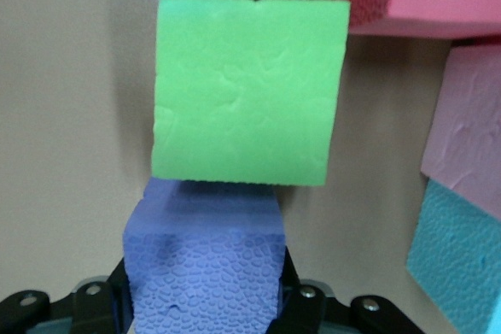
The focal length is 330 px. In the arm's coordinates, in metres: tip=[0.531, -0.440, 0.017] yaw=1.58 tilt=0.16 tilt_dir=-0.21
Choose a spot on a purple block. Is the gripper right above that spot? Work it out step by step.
Purple block: at (204, 243)
Where the gripper would land: (209, 270)
Error right in the picture ≈ 0.003 m
Error up in the picture ≈ 0.039 m
Picture right, in the arm's axes = (cos(yaw), sin(yaw)) = (cos(1.58), sin(1.58)) = (-0.009, 1.000)
Picture up, in the arm's axes = (-sin(yaw), cos(yaw)) = (-1.000, -0.009)
Move = error right × picture right + error up × picture up = 0.003 × (-0.009, 1.000) + 0.039 × (-1.000, -0.009) = (-0.039, 0.003) m
Target = tip + move = (0.531, -0.440) + (-0.039, 0.003) = (0.492, -0.437) m
Length of the move = √((-0.039)² + 0.003²) = 0.039 m
Lined up (within 0.02 m)? 0.039 ≥ 0.02, so no
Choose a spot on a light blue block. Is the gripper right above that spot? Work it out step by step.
Light blue block: at (454, 259)
Where the gripper would land: (209, 270)
Error right in the picture ≈ 0.114 m
Error up in the picture ≈ 0.011 m
Picture right, in the arm's axes = (cos(yaw), sin(yaw)) = (cos(1.58), sin(1.58)) = (-0.009, 1.000)
Picture up, in the arm's axes = (-sin(yaw), cos(yaw)) = (-1.000, -0.009)
Move = error right × picture right + error up × picture up = 0.114 × (-0.009, 1.000) + 0.011 × (-1.000, -0.009) = (-0.012, 0.114) m
Target = tip + move = (0.531, -0.440) + (-0.012, 0.114) = (0.519, -0.326) m
Length of the move = √((-0.012)² + 0.114²) = 0.115 m
Lined up (within 0.02 m)? 0.115 ≥ 0.02, so no
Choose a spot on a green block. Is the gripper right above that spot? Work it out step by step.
Green block: at (247, 68)
Where the gripper would land: (209, 270)
Error right in the picture ≈ 0.019 m
Error up in the picture ≈ 0.098 m
Picture right, in the arm's axes = (cos(yaw), sin(yaw)) = (cos(1.58), sin(1.58)) = (-0.009, 1.000)
Picture up, in the arm's axes = (-sin(yaw), cos(yaw)) = (-1.000, -0.009)
Move = error right × picture right + error up × picture up = 0.019 × (-0.009, 1.000) + 0.098 × (-1.000, -0.009) = (-0.098, 0.018) m
Target = tip + move = (0.531, -0.440) + (-0.098, 0.018) = (0.433, -0.422) m
Length of the move = √((-0.098)² + 0.018²) = 0.100 m
Lined up (within 0.02 m)? 0.100 ≥ 0.02, so no
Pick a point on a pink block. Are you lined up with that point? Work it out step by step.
Pink block: at (462, 158)
Where the gripper would land: (209, 270)
Error right in the picture ≈ 0.113 m
Error up in the picture ≈ 0.058 m
Picture right, in the arm's axes = (cos(yaw), sin(yaw)) = (cos(1.58), sin(1.58)) = (-0.009, 1.000)
Picture up, in the arm's axes = (-sin(yaw), cos(yaw)) = (-1.000, -0.009)
Move = error right × picture right + error up × picture up = 0.113 × (-0.009, 1.000) + 0.058 × (-1.000, -0.009) = (-0.059, 0.112) m
Target = tip + move = (0.531, -0.440) + (-0.059, 0.112) = (0.472, -0.328) m
Length of the move = √((-0.059)² + 0.112²) = 0.127 m
Lined up (within 0.02 m)? 0.127 ≥ 0.02, so no
